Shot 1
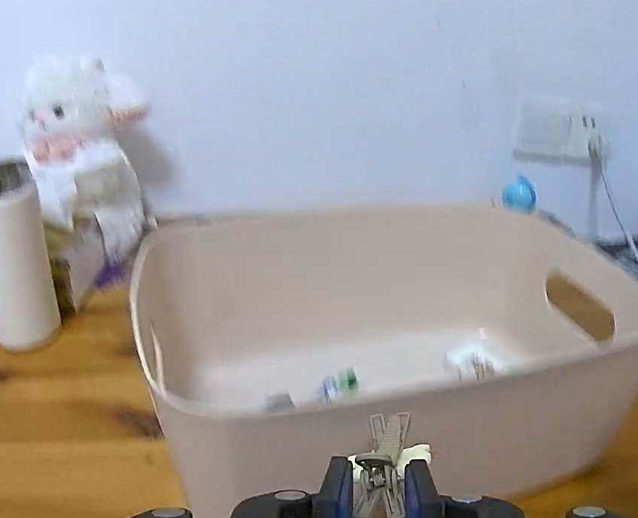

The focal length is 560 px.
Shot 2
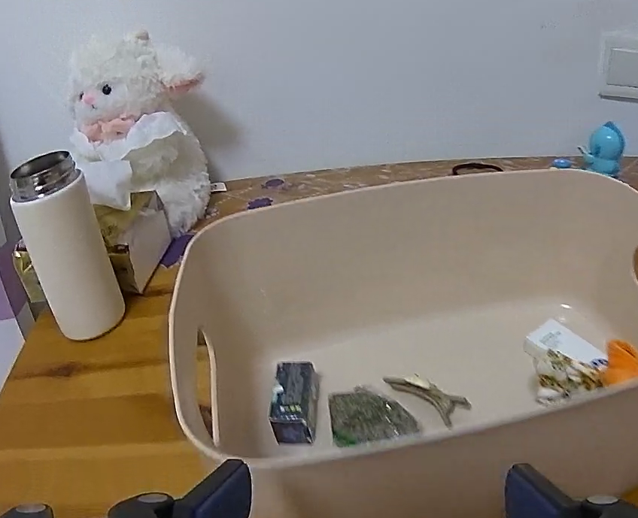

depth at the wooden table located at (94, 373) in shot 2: 42cm.
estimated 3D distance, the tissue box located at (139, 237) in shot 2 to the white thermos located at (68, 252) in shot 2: 10cm.
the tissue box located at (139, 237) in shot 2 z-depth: 51cm.
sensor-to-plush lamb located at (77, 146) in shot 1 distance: 55cm.
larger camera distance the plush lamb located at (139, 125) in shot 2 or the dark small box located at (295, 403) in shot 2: The plush lamb.
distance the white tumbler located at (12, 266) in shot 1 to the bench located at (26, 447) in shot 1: 15cm.
